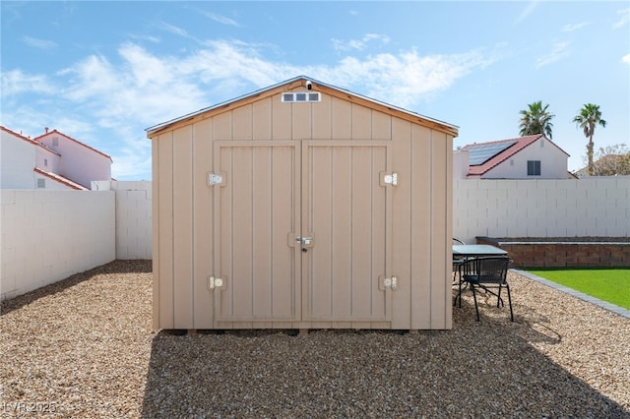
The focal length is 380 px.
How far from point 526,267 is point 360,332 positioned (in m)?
5.83

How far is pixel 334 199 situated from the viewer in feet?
14.3

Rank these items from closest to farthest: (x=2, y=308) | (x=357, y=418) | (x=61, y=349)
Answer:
(x=357, y=418) < (x=61, y=349) < (x=2, y=308)

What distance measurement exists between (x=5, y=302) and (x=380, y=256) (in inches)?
219

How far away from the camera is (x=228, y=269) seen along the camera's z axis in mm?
4375

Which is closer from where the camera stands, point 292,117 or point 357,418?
point 357,418

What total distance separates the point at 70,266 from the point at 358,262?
6074 mm

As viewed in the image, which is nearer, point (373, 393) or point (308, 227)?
point (373, 393)

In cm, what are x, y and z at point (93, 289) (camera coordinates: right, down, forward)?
(-378, 137, 643)

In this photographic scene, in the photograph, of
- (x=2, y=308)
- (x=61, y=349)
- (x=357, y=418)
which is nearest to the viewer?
(x=357, y=418)

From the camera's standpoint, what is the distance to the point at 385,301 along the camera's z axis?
4.39 meters

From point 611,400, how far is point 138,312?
5.29 m

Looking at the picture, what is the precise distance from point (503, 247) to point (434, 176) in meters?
5.07

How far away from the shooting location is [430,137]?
4352mm

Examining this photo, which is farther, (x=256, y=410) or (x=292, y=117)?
(x=292, y=117)

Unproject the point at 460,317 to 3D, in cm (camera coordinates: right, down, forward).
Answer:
(192, 143, 500)

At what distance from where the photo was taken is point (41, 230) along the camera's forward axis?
6543 mm

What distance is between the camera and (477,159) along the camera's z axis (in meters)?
19.1

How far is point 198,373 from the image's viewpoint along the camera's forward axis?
3357mm

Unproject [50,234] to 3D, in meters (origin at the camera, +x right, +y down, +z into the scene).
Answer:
(-4.73, 0.45, 6.75)

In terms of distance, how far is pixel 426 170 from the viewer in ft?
14.3

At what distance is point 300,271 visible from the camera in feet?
14.3

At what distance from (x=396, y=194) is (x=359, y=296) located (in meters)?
1.26
